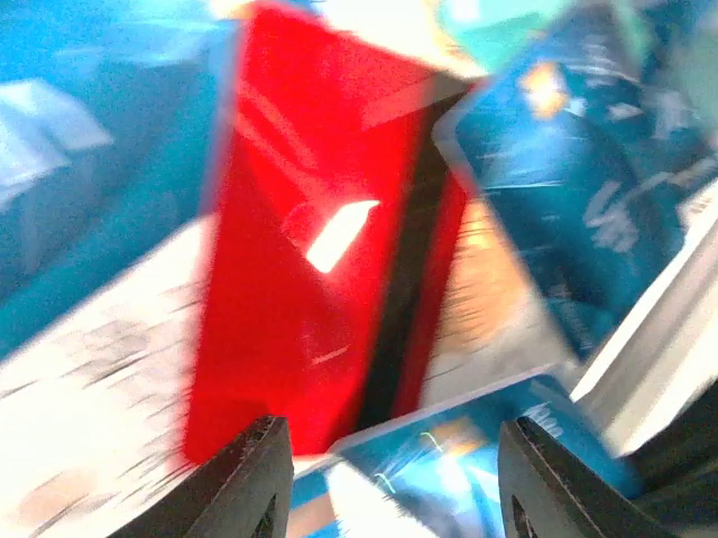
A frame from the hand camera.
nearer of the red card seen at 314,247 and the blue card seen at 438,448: the red card
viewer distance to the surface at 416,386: 0.11 meters
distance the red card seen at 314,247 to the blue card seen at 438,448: 0.06 meters
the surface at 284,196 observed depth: 0.09 meters
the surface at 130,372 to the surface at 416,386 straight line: 0.06 meters
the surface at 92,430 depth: 0.09 meters
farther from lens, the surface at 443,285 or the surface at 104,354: the surface at 443,285
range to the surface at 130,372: 0.09 meters
